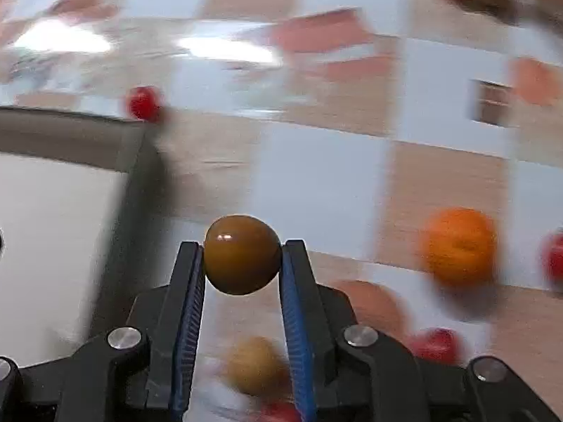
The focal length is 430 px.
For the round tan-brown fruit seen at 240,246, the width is 0.021 m.
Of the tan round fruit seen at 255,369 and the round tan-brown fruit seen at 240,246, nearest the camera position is the round tan-brown fruit.
